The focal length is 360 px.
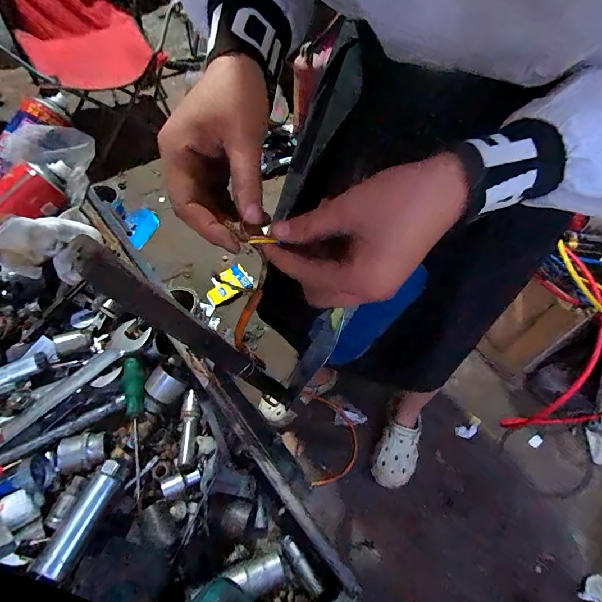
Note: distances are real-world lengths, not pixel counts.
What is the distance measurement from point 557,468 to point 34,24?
2.562 meters

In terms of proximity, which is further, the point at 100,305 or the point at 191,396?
the point at 100,305

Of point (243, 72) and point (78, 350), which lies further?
point (78, 350)

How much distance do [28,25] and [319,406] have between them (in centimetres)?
198.0

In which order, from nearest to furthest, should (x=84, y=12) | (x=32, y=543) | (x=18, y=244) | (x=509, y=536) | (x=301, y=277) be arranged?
(x=301, y=277) → (x=32, y=543) → (x=18, y=244) → (x=509, y=536) → (x=84, y=12)

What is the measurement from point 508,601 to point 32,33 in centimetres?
258.5

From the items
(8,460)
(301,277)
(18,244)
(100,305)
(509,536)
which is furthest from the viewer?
(509,536)

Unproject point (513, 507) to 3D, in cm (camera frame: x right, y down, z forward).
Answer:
(58.9, 57.2, 101.0)

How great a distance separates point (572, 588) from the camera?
34.03 inches

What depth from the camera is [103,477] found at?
1.093 feet

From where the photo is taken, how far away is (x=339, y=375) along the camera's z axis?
1123 millimetres

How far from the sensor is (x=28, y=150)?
48.7 centimetres

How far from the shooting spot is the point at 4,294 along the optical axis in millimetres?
440

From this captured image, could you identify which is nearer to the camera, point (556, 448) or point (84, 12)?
point (556, 448)

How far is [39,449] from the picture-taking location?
359 mm

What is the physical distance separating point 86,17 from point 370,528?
7.610 feet

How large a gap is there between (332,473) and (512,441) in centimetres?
56.1

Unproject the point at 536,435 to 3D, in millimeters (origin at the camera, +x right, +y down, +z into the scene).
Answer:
(698, 400, 1083)

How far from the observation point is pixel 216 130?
9.48 inches

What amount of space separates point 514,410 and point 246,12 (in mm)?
1261

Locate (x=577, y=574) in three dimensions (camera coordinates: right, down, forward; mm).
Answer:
(670, 662, 883)

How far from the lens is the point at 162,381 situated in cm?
39.1

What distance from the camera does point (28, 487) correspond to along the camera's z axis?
32.8cm
